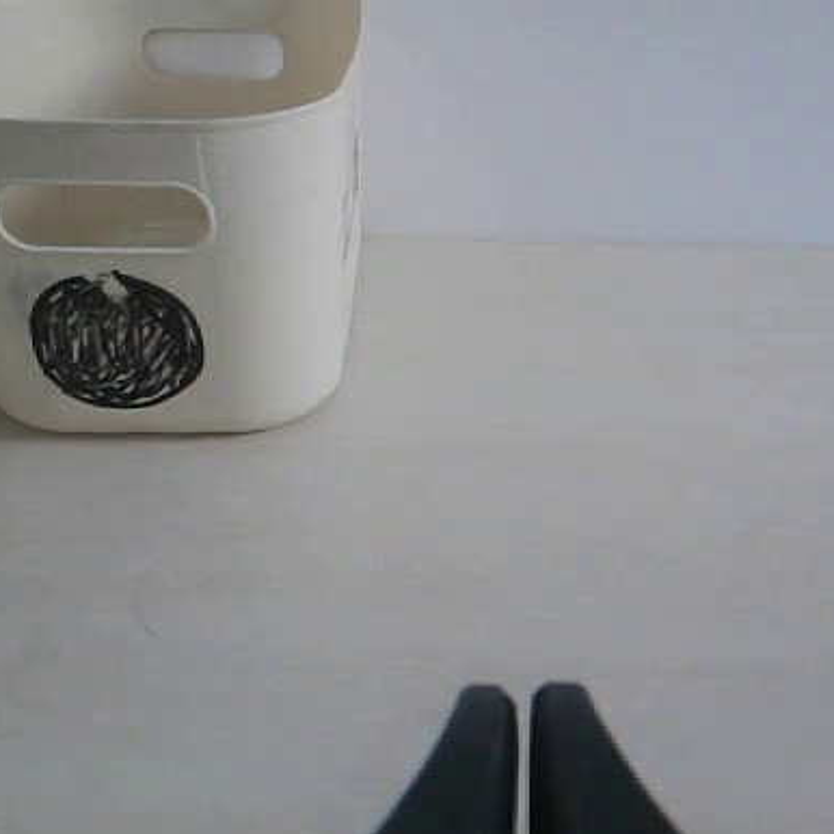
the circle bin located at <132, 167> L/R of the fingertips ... left
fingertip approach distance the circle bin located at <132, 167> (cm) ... 30.7
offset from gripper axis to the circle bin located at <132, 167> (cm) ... 14.4 left, 4.0 up
